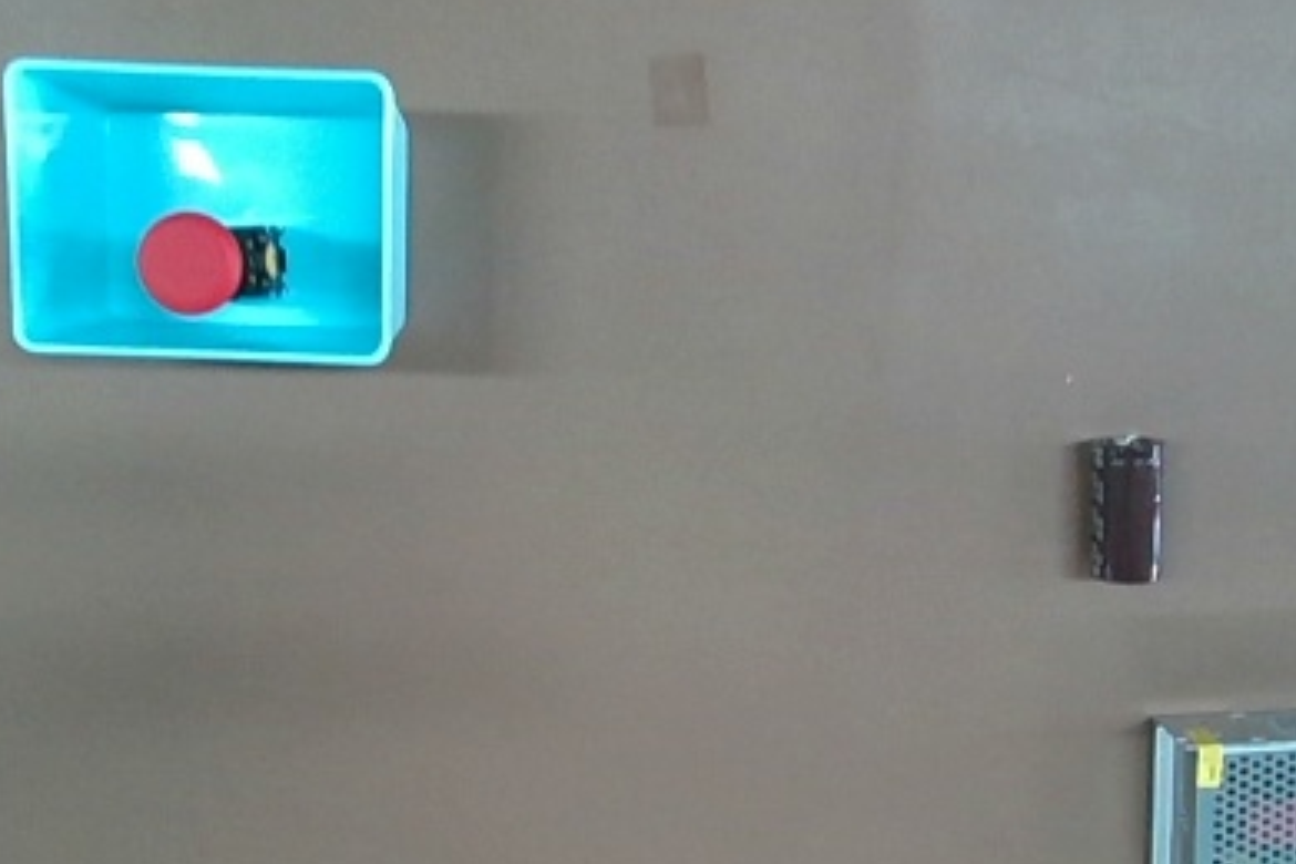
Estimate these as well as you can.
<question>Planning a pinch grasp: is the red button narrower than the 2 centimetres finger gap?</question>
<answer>no</answer>
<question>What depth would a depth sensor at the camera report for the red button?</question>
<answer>47.6 centimetres or so.</answer>
